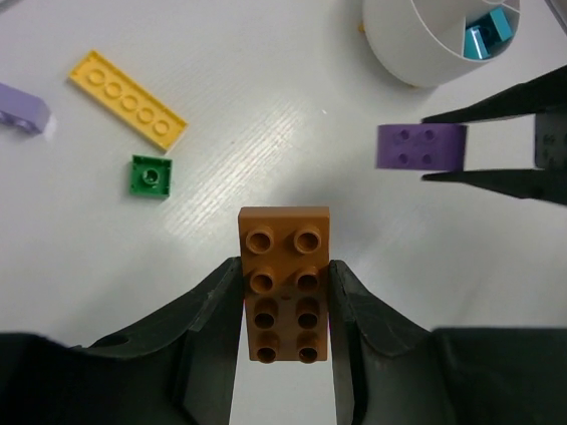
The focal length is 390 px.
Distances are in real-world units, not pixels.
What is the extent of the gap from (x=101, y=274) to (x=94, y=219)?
46mm

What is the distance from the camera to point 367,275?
0.41 metres

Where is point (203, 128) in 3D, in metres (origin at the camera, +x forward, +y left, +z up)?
(0.365, 0.073, 0.077)

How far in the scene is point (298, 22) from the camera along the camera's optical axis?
0.41 metres

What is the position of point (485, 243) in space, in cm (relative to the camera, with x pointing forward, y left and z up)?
(47.4, -25.0, -3.8)

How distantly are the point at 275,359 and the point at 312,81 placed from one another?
32.5 centimetres

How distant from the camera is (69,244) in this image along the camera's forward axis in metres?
0.32

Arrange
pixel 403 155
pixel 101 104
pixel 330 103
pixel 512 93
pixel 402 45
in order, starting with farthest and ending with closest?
pixel 330 103, pixel 402 45, pixel 101 104, pixel 403 155, pixel 512 93

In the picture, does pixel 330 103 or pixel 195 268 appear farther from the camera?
pixel 330 103

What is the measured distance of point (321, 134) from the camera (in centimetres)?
40.7

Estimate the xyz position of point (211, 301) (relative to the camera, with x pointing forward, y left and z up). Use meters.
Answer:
(0.101, 0.019, -0.023)

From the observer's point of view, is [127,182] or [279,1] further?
[279,1]

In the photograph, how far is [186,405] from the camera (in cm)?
7.4

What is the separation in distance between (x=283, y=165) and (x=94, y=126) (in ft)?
0.55

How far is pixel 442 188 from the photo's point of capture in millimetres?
456

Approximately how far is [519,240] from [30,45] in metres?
0.56

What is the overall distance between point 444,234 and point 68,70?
1.346 ft

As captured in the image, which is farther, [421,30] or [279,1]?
[279,1]

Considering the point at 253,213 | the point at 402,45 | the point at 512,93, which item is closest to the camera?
the point at 253,213

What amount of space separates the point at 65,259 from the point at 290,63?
0.28 meters

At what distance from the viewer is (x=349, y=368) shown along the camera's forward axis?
7.4cm

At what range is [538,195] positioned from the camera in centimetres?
21.7

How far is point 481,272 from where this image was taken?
0.47 metres
